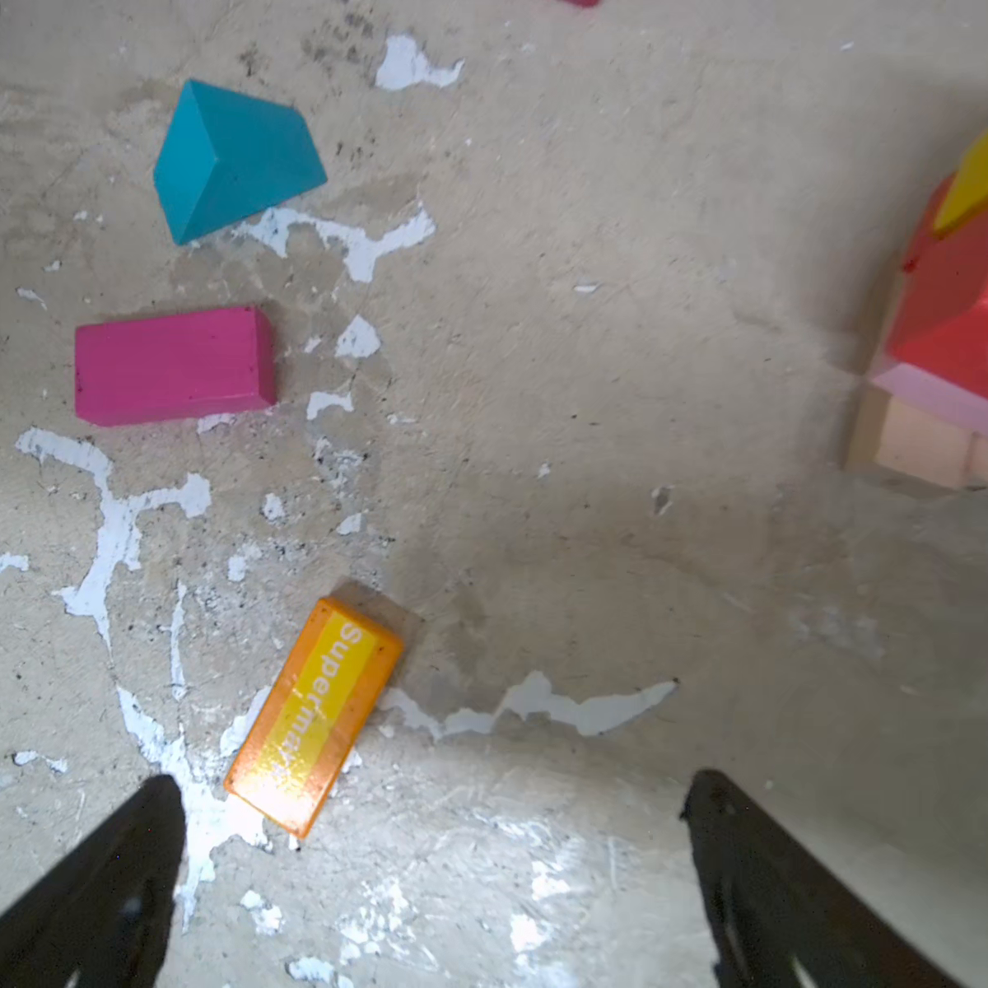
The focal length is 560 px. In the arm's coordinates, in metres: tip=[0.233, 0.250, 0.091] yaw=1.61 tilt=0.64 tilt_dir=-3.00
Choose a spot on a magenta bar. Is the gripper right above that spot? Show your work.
Magenta bar: at (170, 364)
Spot straight below the gripper: (446, 710)
Error right in the image ~ -0.085 m
Error up in the image ~ 0.100 m
Image right, in the arm's axes = (cos(yaw), sin(yaw)) = (cos(1.61), sin(1.61)) = (-0.039, 0.999)
Image up, in the arm's axes = (-sin(yaw), cos(yaw)) = (-0.999, -0.039)
Move = error right * image right + error up * image up = -0.085 * (-0.039, 0.999) + 0.100 * (-0.999, -0.039) = (-0.097, -0.089) m
Target = tip + move = (0.233, 0.250) + (-0.097, -0.089) = (0.136, 0.161) m
Length of the move = sqrt((-0.097)**2 + (-0.089)**2) = 0.132 m
Lined up (within 0.02 m)? 0.132 >= 0.02, so no
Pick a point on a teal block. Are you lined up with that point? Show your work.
Teal block: at (232, 158)
Spot straight below the gripper: (446, 710)
Error right in the image ~ -0.063 m
Error up in the image ~ 0.159 m
Image right, in the arm's axes = (cos(yaw), sin(yaw)) = (cos(1.61), sin(1.61)) = (-0.039, 0.999)
Image up, in the arm's axes = (-sin(yaw), cos(yaw)) = (-0.999, -0.039)
Move = error right * image right + error up * image up = -0.063 * (-0.039, 0.999) + 0.159 * (-0.999, -0.039) = (-0.156, -0.069) m
Target = tip + move = (0.233, 0.250) + (-0.156, -0.069) = (0.077, 0.181) m
Length of the move = sqrt((-0.156)**2 + (-0.069)**2) = 0.171 m
Lined up (within 0.02 m)? 0.171 >= 0.02, so no
